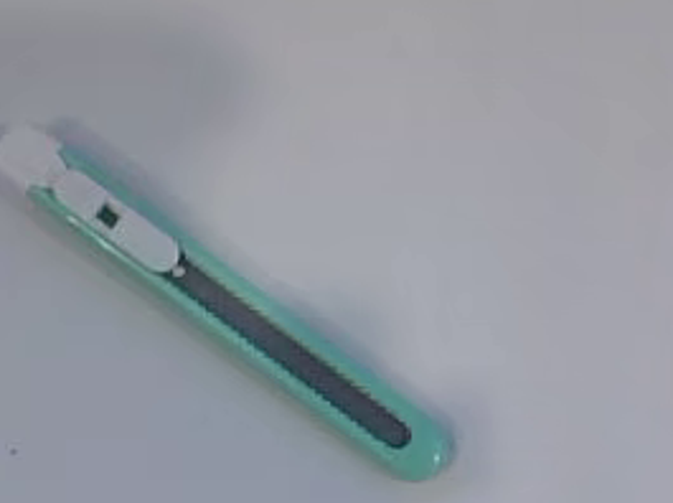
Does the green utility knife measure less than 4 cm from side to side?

yes

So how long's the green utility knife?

12.9 cm

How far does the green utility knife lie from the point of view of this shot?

29.1 cm

